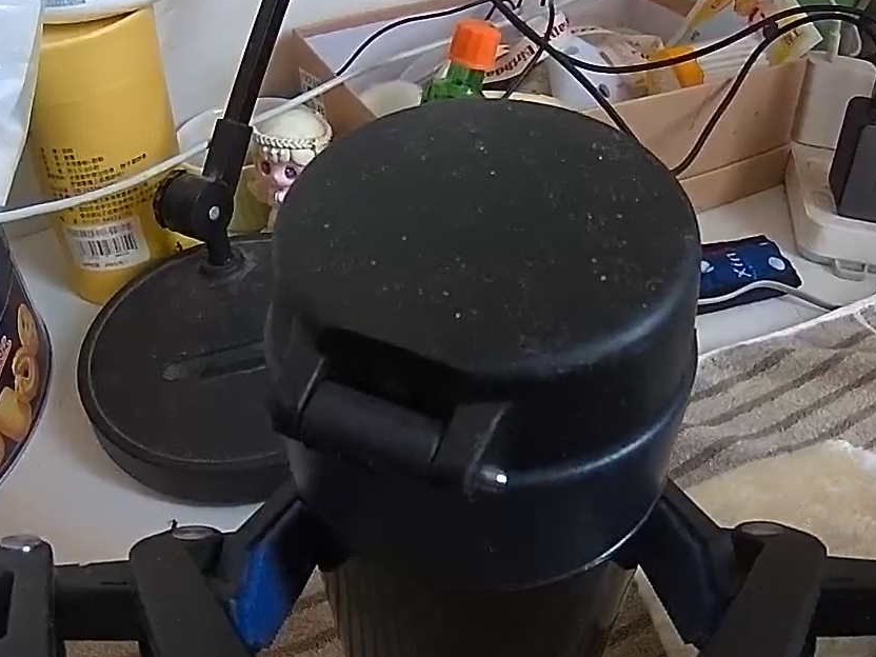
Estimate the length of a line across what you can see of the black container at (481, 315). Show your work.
Physical span ~ 5.0 cm
Edge pixels: (273, 400), (681, 412)
Span in pixels = sqrt((681 - 273)**2 + (412 - 400)**2) = 408 px
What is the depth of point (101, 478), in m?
0.319
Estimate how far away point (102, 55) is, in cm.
32.6
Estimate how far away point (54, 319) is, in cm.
40.0
